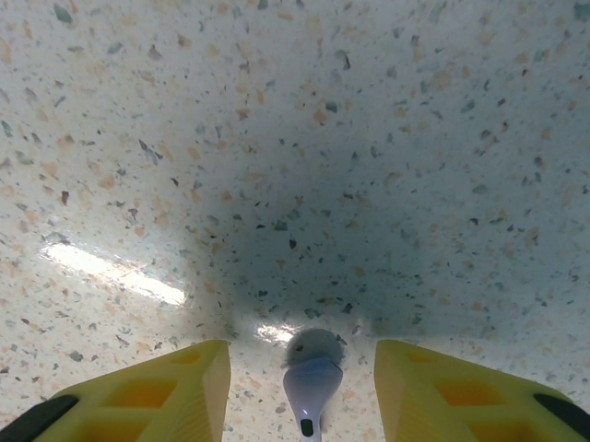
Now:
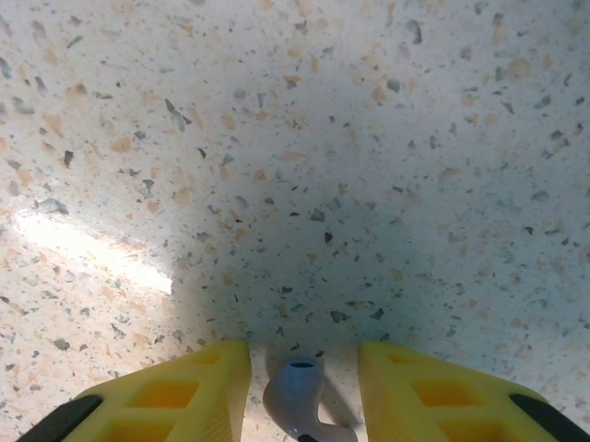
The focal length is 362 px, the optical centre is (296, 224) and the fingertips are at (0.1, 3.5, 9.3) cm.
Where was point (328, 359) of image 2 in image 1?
[308, 353]
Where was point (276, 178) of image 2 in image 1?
[240, 197]
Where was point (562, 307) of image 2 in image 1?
[518, 288]
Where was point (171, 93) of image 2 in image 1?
[142, 134]
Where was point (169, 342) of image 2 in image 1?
[166, 347]
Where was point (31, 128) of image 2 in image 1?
[33, 175]
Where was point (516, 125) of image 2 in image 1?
[447, 129]
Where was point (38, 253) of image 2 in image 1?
[48, 279]
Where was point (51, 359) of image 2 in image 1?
[68, 370]
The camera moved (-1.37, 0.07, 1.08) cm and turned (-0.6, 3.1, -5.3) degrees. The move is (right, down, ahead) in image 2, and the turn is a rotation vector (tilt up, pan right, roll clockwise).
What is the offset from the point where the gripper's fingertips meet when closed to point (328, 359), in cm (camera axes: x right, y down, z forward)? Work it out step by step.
In image 1: (308, 353)
Lens distortion: small
Corrected for the turn = (308, 353) rotated by (0.6, -3.1, 5.3) degrees = (277, 348)
Parallax in x = 277 - 328 = -51 px
Pixels from centre = 277 - 296 = -19 px
Depth = (focal length * move right - pixels from centre * move ahead) / parallax = (362 * (-1.37) - (-19) * 1.08) / (-51) = (-495.94 - (-20.52)) / (-51) = -475.42 / (-51) = 9.3 cm
Right of the camera = (x - centre x) * depth / focal length = (328 - 296) * 9.3 / 362 = 0.8 cm
Down from the camera = (y - centre y) * depth / focal length = (359 - 224) * 9.3 / 362 = 3.5 cm
From the fingertips = (right, down, depth) - fingertips = (0.8, 3.5, 9.3) - (0.1, 3.5, 9.3) = (0.7, 0.0, 0.0) cm
Between the fingers? yes
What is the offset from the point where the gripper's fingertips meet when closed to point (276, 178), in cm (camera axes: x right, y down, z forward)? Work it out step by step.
In image 1: (240, 197)
Lens distortion: small
Corrected for the turn = (240, 197) rotated by (0.6, -3.1, 5.3) degrees = (223, 187)
Parallax in x = 223 - 276 = -53 px
Pixels from centre = 223 - 296 = -73 px
Depth = (focal length * move right - pixels from centre * move ahead) / parallax = (362 * (-1.37) - (-73) * 1.08) / (-53) = (-495.94 - (-78.84)) / (-53) = -417.1 / (-53) = 7.9 cm
Right of the camera = (x - centre x) * depth / focal length = (276 - 296) * 7.9 / 362 = -0.4 cm
Down from the camera = (y - centre y) * depth / focal length = (178 - 224) * 7.9 / 362 = -1.0 cm
From the fingertips = (right, down, depth) - fingertips = (-0.4, -1.0, 7.9) - (0.1, 3.5, 9.3) = (-0.5, -4.5, -1.4) cm
Between the fingers? no
